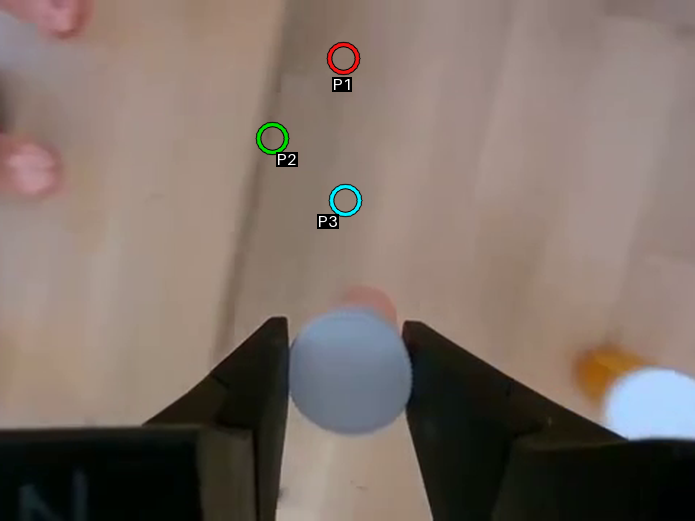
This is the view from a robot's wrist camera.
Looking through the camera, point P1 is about 0.320 m away.
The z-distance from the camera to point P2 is 0.329 m.
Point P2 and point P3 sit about 0.069 m from each other.
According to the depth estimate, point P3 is 0.320 m from the camera.
